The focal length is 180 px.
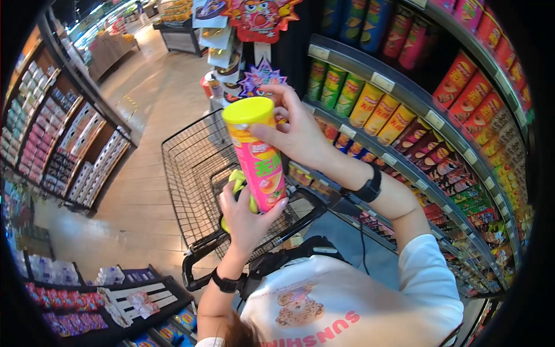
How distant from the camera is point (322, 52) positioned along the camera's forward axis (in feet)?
1.437

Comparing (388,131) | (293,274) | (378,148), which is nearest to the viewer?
(293,274)

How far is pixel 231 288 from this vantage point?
28.5 centimetres

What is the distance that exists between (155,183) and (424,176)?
230.9 centimetres

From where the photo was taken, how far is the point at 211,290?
0.283 m

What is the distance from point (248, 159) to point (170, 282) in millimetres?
1511

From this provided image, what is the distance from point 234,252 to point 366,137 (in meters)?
0.615

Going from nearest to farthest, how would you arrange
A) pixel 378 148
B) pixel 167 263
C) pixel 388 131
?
pixel 388 131, pixel 378 148, pixel 167 263

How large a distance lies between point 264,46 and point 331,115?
14.56 inches

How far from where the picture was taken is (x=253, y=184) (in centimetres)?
29.0

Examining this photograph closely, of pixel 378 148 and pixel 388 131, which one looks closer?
pixel 388 131

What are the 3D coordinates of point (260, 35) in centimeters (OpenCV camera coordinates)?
(-2.2, -33.7, 37.4)

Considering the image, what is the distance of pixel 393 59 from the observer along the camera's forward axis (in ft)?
1.292

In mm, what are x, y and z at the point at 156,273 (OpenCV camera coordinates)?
(-957, 923, 1068)

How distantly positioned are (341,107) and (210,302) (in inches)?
28.49

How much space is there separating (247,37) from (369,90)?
401 millimetres

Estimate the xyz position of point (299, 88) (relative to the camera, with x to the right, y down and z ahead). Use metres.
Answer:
(0.116, -0.289, 0.619)

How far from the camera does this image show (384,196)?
0.802 feet

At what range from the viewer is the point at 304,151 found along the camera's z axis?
222mm

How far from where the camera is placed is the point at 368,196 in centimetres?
24.8

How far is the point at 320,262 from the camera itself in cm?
34.1
